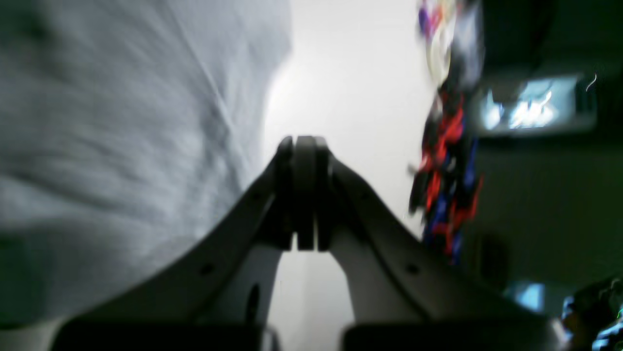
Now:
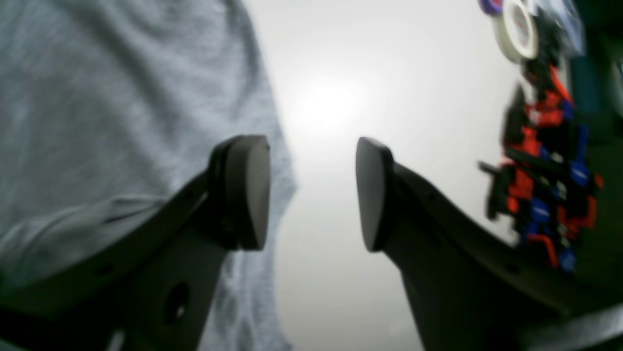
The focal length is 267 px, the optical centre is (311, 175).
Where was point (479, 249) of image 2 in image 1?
on the gripper
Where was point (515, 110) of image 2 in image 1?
[431, 121]
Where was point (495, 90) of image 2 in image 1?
[420, 101]
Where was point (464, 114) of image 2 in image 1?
[401, 119]
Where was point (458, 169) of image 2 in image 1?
[393, 169]
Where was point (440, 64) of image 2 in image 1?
[389, 69]
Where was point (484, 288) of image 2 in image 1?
on the gripper
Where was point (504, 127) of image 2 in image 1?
[423, 135]
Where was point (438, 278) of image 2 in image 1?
on the gripper
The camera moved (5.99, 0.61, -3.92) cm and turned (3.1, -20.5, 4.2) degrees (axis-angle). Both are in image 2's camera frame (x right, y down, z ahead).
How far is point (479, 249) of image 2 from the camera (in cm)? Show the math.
Same point in image 1: it moves with the camera, so can't triangulate
Depth: about 5.8 cm
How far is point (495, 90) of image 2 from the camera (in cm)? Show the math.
Same point in image 1: (420, 101)
Lens distortion: small
Without the rotation = (420, 101) rotated by (-3.1, 20.5, -4.2) degrees = (546, 86)
Disparity in x = 546 - 495 = 51 px
Pixels from centre = 546 - 311 = 235 px
Depth = (focal length * move right - pixels from centre * move ahead) / disparity = (267 * 5.99 - 235 * (-3.92)) / 51 = (1599.33 - (-921.2)) / 51 = 2520.53 / 51 = 49.4 cm
